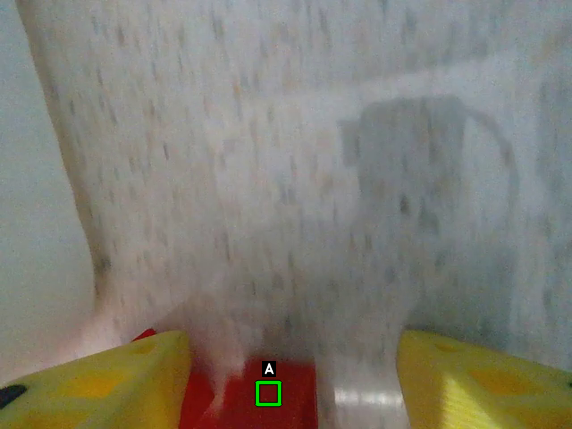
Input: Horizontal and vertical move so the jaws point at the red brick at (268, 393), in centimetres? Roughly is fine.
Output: 1 to the left / 1 down
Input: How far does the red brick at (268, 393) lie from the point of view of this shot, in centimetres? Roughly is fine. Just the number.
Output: 9
